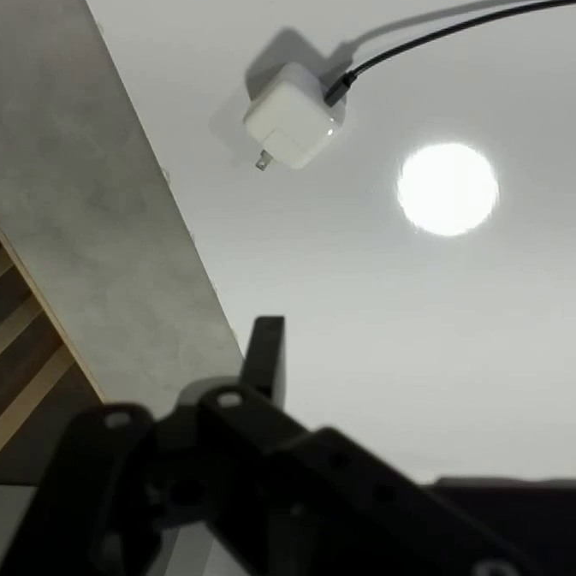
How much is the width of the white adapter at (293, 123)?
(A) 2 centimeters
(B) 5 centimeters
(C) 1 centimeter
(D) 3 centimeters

B

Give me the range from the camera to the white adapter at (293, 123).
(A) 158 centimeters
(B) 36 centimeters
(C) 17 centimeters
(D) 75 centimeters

B

